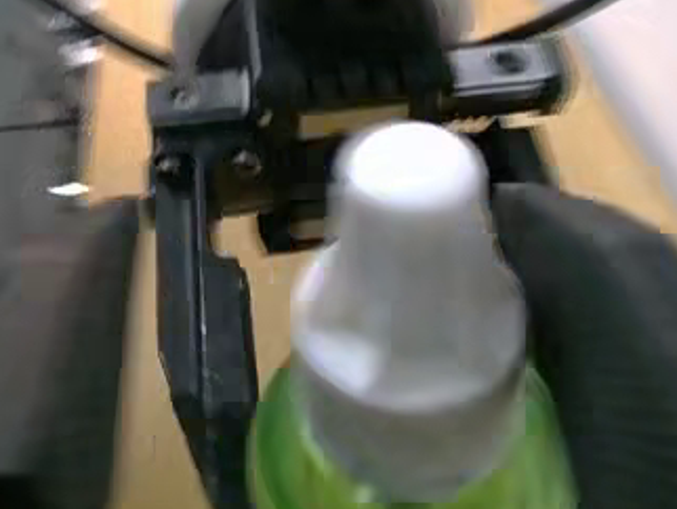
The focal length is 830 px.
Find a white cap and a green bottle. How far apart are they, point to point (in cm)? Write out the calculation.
White cap: at (408, 310), depth ≈ 7.7 cm
Green bottle: at (408, 470), depth ≈ 8.3 cm
Offset across the image ≈ 1.8 cm
Depth offset = 8.3 − 7.7 = 0.6 cm
Total distance = √(offset across the image² + depth offset²) = √(1.8² + 0.6²) = 1.9 cm
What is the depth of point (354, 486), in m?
0.09
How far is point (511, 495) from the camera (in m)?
0.09
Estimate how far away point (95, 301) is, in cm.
7.7
